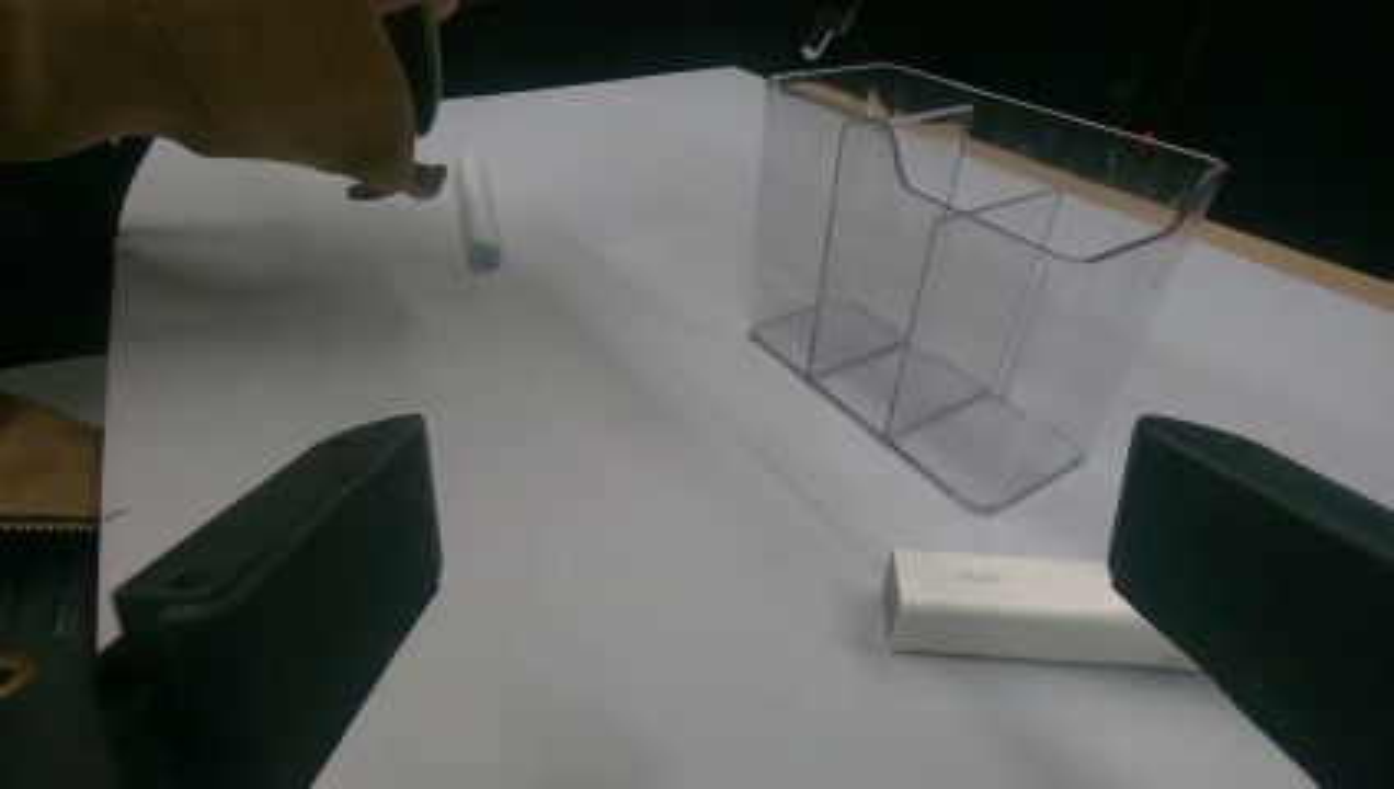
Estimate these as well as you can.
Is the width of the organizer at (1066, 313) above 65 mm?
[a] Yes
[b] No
[a] Yes
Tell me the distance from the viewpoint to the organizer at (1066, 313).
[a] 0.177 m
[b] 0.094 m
[a] 0.177 m
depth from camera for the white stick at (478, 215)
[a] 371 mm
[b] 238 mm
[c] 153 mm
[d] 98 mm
[a] 371 mm
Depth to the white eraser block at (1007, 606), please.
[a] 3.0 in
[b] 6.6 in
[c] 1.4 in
[b] 6.6 in
